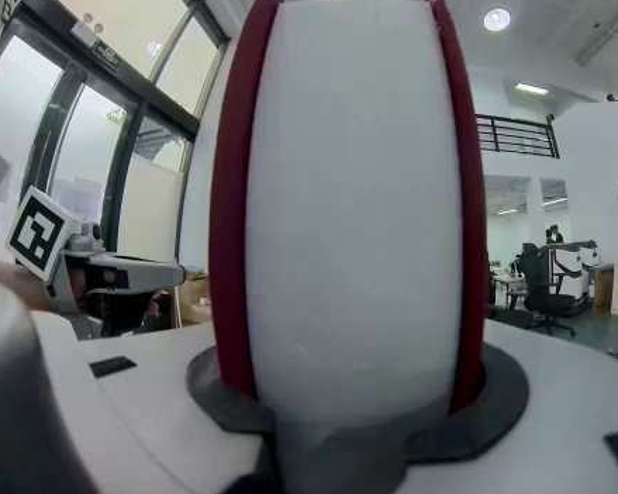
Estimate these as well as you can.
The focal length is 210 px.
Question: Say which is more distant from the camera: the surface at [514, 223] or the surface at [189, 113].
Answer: surface at [514, 223]

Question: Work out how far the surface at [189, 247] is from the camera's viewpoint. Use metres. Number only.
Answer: 2.96

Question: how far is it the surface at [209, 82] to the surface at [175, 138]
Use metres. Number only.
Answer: 1.19

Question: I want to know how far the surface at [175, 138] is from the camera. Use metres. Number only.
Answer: 2.64

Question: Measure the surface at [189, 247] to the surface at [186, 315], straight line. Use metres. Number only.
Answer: 1.02

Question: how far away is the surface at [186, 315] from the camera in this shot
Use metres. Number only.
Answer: 2.35

